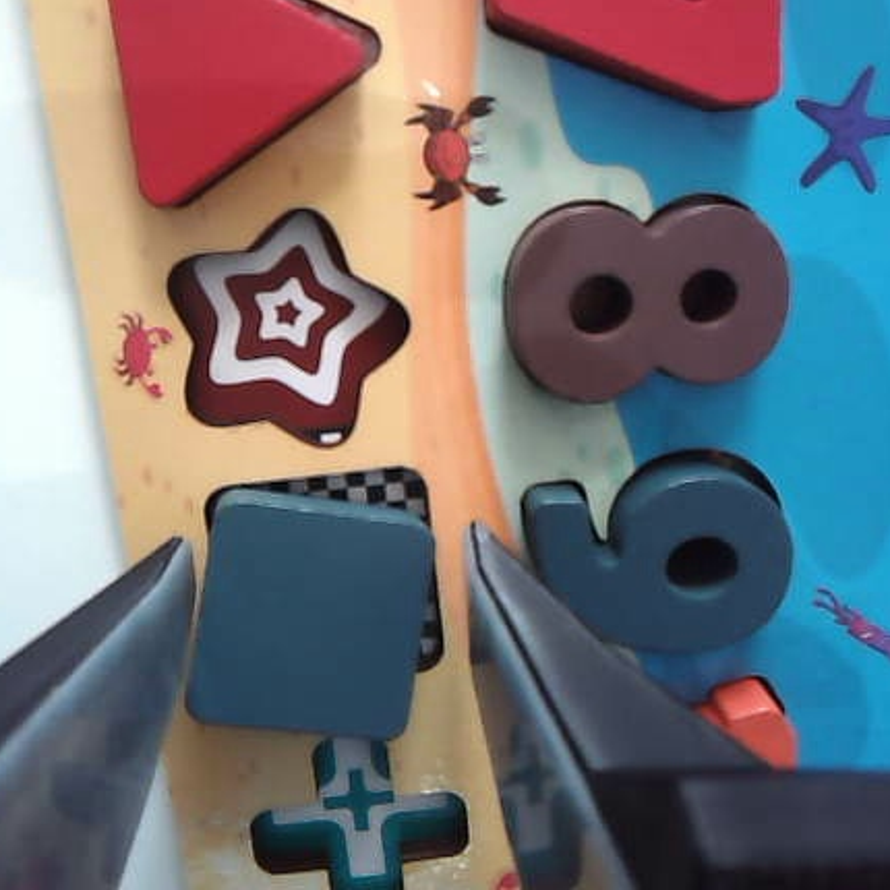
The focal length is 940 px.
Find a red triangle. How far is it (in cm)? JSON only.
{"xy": [230, 56], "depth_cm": 12.6}
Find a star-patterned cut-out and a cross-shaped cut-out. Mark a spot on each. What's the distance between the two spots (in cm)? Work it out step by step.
Star-patterned cut-out: pixel (294, 373), depth ≈ 14.7 cm
Cross-shaped cut-out: pixel (363, 828), depth ≈ 16.4 cm
Difference across the image ≈ 7.9 cm
Depth difference = 16.4 − 14.7 = 1.7 cm
Total distance = √(difference across the image² + depth difference²) = √(7.9² + 1.7²) = 8.1 cm
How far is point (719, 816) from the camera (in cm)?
4.3
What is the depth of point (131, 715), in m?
0.091
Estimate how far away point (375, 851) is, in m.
0.164
